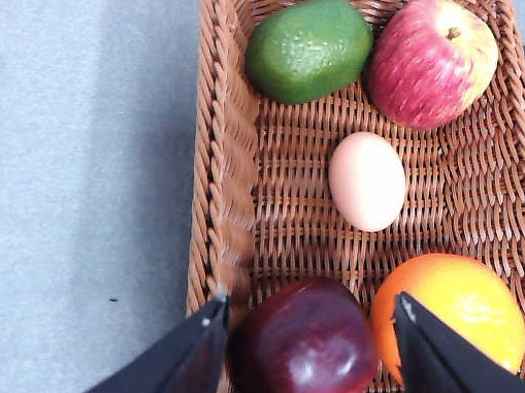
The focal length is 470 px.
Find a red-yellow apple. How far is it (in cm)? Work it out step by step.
Location: (432, 63)
Endpoints: (396, 121), (466, 9)
Size in pixels = √((466 − 396)² + (121 − 9)²) = 132 px
True size ≈ 7.6 cm
Depth = focal length × true size / size in pixels = 470 × 7.6 / 132 = 27.1 cm
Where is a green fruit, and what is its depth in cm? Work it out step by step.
Location: (308, 48)
Endpoints: (246, 73), (370, 27)
Size in pixels = √((370 − 246)² + (73 − 27)²) = 132 px
True size ≈ 7.7 cm
Depth = focal length × true size / size in pixels = 470 × 7.7 / 132 = 27.4 cm
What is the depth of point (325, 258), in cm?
27.8
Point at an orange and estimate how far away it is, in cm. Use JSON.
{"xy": [450, 309], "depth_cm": 22.7}
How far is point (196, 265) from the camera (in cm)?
20.7
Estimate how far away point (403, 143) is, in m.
0.32
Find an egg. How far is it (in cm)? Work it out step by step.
Location: (367, 181)
Endpoints: (361, 132), (372, 232)
Size in pixels = √((372 − 361)² + (232 − 132)²) = 101 px
True size ≈ 5.8 cm
Depth = focal length × true size / size in pixels = 470 × 5.8 / 101 = 27.0 cm
